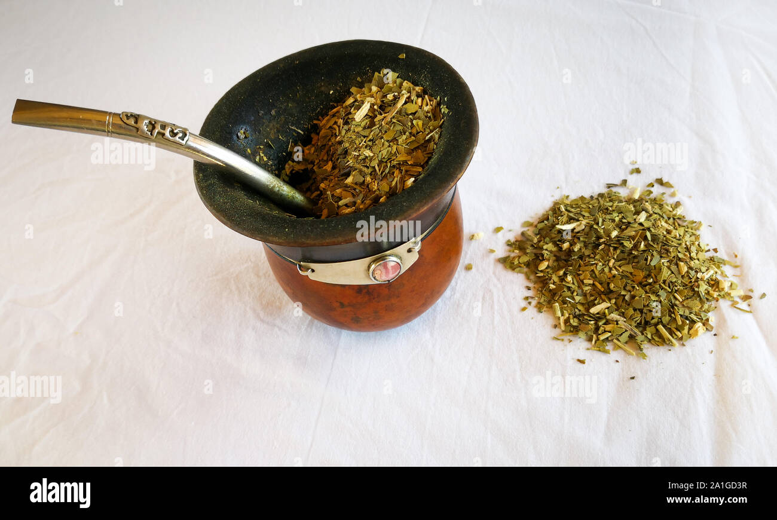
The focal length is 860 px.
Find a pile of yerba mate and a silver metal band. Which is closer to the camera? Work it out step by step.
Pile of yerba mate: at (622, 269), depth ≈ 35.2 cm
Silver metal band: at (367, 263), depth ≈ 30.7 cm
Compare the depths: 30.7 < 35.2
Closer: silver metal band
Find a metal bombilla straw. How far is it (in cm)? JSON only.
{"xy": [165, 141], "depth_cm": 28.6}
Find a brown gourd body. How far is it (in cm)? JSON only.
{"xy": [381, 295], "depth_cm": 32.6}
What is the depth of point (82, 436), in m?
0.35
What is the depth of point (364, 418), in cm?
34.6
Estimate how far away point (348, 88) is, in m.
0.34
